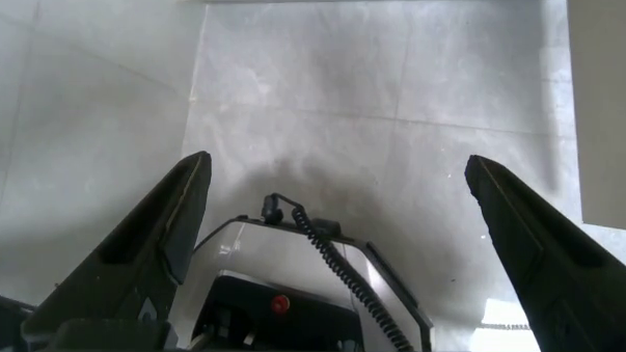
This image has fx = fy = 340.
Report the point-to-point distance between the point at (x=309, y=133) and the point at (x=439, y=36). In centimeters, please.
Answer:
35.5
Which is at less depth: the point at (x=289, y=312) or the point at (x=439, y=36)?
Answer:
point at (x=289, y=312)
Is the point at (x=309, y=133) farther from the camera than the point at (x=33, y=68)? True or false?
Answer:
True.
how far between the point at (x=289, y=312) and the point at (x=366, y=279)
In centimeters, please.
Answer:
12.6
Could you estimate how much farther the point at (x=200, y=264) is from the camera than the point at (x=366, y=279) (centimeters)?
Answer:
7.6
Range to the point at (x=348, y=254) (centimeters)?
Answer:
52.0
